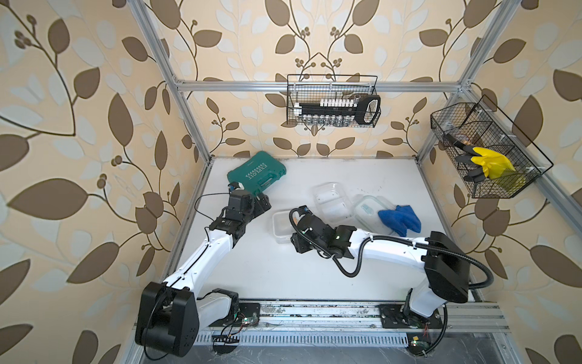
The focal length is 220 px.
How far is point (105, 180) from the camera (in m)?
0.631
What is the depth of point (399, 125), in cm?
110.5
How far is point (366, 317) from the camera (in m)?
0.756
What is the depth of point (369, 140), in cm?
118.1
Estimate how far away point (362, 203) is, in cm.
104.0
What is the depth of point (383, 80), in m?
0.932
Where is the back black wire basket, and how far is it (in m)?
(336, 101), 0.827 m
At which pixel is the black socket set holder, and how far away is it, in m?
(329, 111), 0.864 m
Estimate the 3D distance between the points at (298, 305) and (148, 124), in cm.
83.9
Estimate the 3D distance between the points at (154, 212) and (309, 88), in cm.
77.6
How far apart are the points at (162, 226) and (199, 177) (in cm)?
38.2
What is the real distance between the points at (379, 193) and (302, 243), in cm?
54.3
